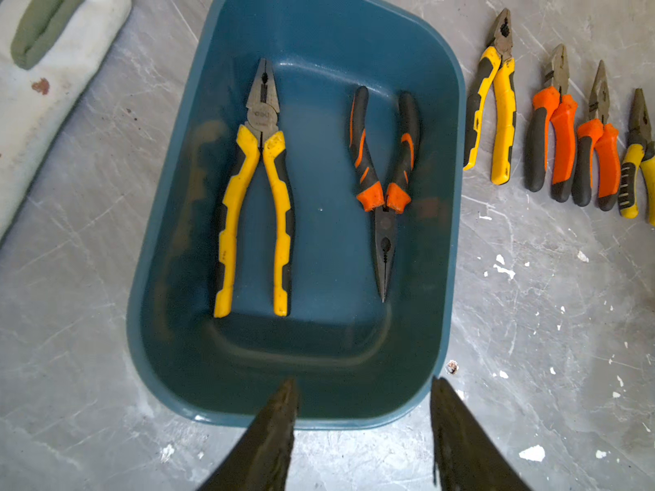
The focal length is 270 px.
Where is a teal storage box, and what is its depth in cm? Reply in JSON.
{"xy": [362, 350], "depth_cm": 20.7}
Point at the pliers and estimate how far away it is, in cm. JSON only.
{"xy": [258, 137], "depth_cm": 19.6}
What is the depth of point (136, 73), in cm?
19.8
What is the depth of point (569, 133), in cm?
27.8
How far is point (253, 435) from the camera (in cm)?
6.9
